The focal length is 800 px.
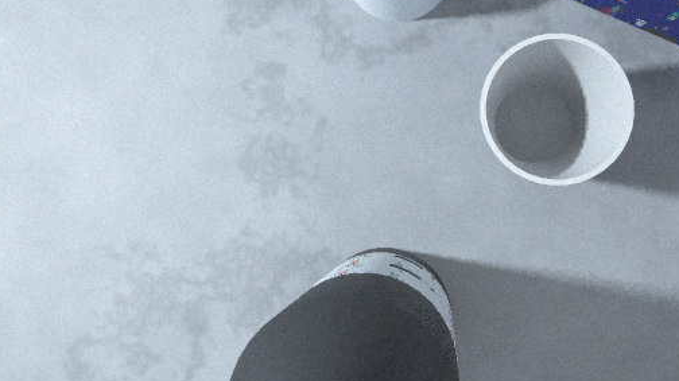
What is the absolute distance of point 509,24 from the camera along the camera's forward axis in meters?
0.522

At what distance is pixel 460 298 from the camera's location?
527mm

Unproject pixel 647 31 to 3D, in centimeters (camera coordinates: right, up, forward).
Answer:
(20.2, 10.4, 50.9)

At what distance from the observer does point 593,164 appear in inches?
16.50

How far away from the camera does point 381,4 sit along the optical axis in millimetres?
485

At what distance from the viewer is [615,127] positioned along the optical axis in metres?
0.424

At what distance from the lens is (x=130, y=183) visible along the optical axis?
0.553m

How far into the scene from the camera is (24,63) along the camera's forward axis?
1.844 feet

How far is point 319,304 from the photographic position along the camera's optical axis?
0.298 metres

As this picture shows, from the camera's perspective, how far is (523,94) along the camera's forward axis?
51.7 cm
